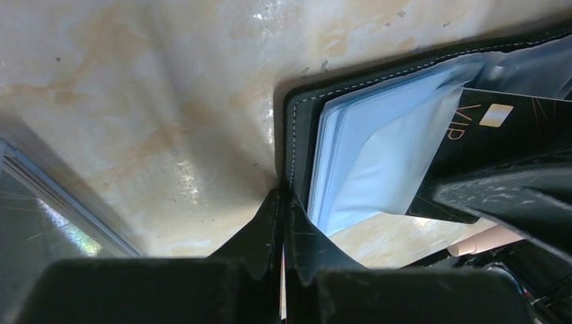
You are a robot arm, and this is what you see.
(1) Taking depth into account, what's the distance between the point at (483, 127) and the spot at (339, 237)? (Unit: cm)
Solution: 10.7 cm
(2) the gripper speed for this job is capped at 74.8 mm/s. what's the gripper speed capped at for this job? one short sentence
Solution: the gripper speed is capped at 74.8 mm/s.
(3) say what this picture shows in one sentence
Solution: a black gripper is over a marbled surface next to a dark stitched wallet-like holder with pale blue sleeves and a black chip card.
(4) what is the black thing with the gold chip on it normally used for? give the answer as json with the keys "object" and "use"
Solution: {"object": "bank card", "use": "paying for things"}
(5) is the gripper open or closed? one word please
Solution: closed
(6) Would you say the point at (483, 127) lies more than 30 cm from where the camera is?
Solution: no
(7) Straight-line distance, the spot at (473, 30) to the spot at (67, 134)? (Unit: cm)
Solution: 13.8 cm
